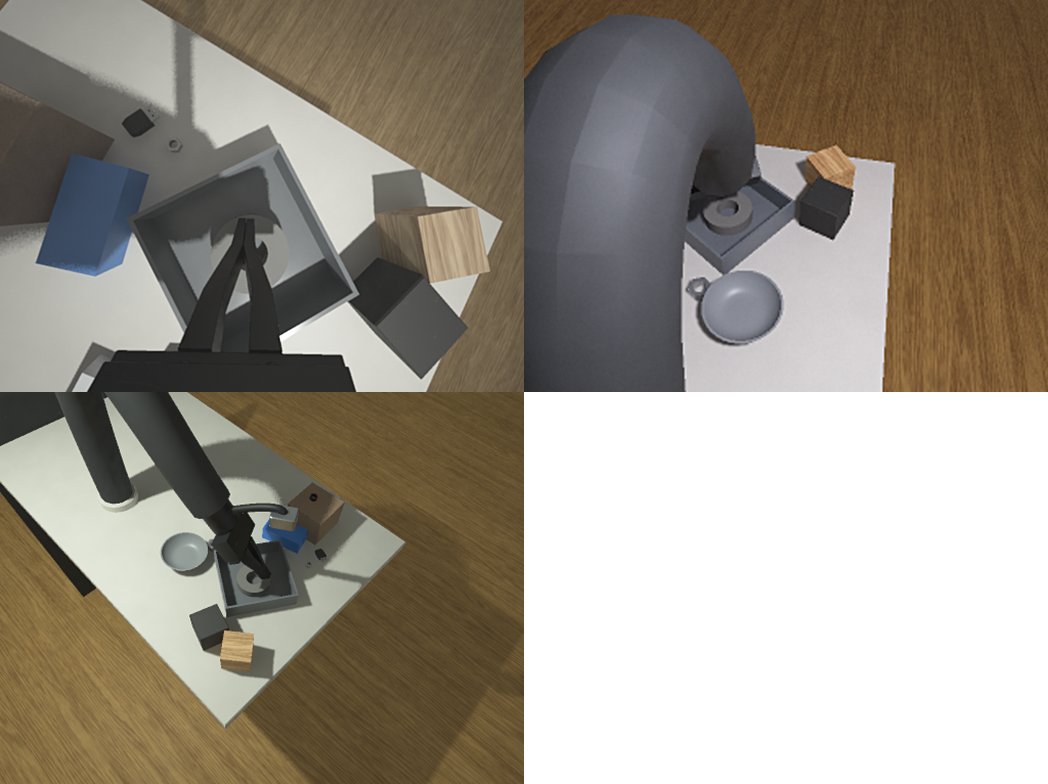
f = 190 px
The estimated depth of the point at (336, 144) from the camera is 211 mm.
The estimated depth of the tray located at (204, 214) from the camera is 193 mm.
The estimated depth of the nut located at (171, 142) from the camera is 195 mm.
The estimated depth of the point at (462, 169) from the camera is 1029 mm.
